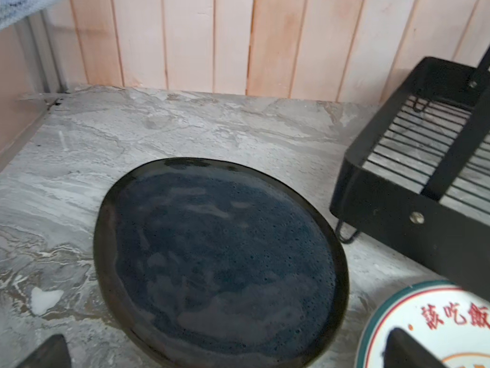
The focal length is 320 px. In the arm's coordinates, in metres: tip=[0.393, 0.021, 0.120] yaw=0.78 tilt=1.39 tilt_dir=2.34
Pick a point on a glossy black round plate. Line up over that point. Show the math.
Glossy black round plate: pixel (219, 266)
Where the gripper would land: below the picture
Gap right in the picture ≈ 0.002 m
Gap up in the picture ≈ 0.097 m
Picture right, in the arm's axes = (cos(yaw), sin(yaw)) = (cos(0.78), sin(0.78)) = (0.711, 0.703)
Picture up, in the arm's axes = (-sin(yaw), cos(yaw)) = (-0.703, 0.711)
Move = gap right · picture right + gap up · picture up = 0.002 · (0.711, 0.703) + 0.097 · (-0.703, 0.711) = (-0.067, 0.070) m
Target = tip + move = (0.393, 0.021) + (-0.067, 0.070) = (0.326, 0.091) m
Length of the move = √((-0.067)² + 0.070²) = 0.097 m
Lined up before the move (within 0.02 m)? 0.097 ≥ 0.02, so no
